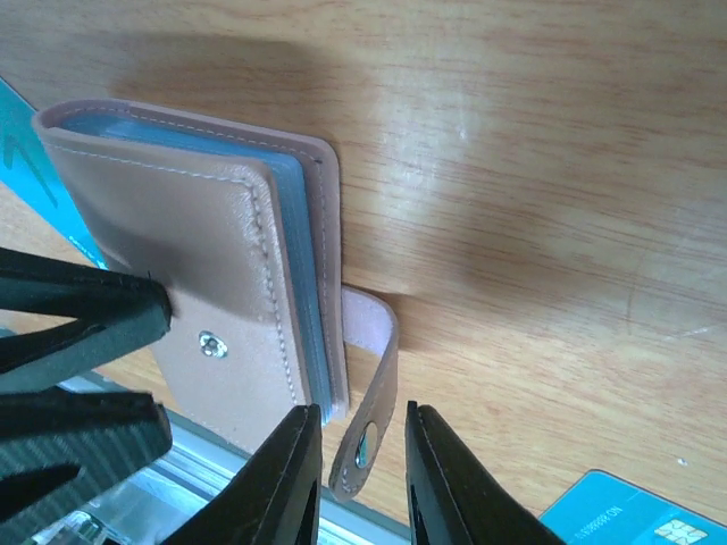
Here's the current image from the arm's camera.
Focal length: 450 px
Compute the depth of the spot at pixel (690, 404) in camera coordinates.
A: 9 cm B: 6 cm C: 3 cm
A
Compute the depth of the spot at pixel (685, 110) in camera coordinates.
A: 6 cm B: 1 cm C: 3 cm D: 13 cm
A
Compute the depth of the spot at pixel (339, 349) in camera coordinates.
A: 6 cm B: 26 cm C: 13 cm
C
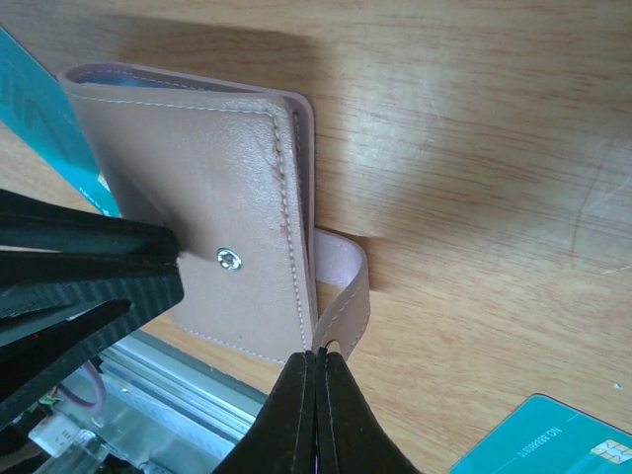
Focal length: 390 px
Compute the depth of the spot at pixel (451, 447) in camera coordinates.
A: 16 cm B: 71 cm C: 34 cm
A
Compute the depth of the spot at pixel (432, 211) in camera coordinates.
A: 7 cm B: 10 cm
B
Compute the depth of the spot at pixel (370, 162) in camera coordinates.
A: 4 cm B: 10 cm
B
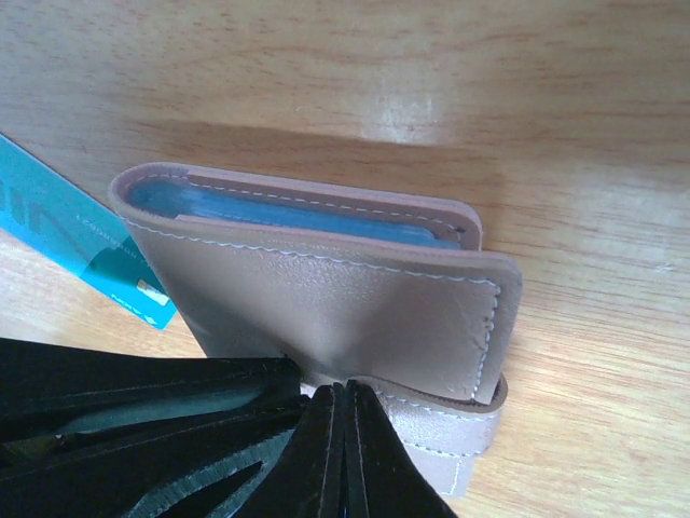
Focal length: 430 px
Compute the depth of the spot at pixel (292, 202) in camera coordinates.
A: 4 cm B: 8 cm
B
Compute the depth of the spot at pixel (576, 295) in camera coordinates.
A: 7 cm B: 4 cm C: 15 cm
A
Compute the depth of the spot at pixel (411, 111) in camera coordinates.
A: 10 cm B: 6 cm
B
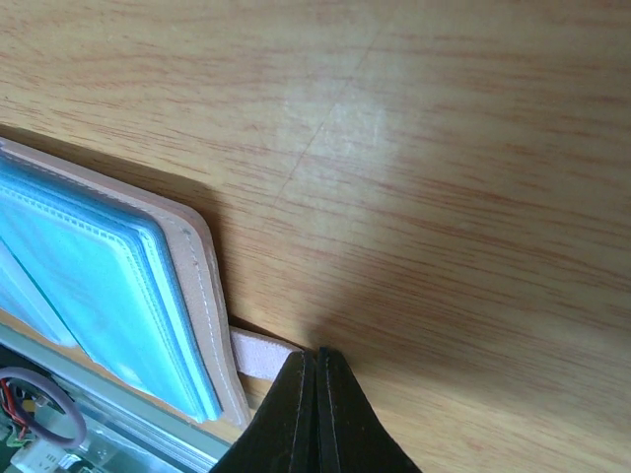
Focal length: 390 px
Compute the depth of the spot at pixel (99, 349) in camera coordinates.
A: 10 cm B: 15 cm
B
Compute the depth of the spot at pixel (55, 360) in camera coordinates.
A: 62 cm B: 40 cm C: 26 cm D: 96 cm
C
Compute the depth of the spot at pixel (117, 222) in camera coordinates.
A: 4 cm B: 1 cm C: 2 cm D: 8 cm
D
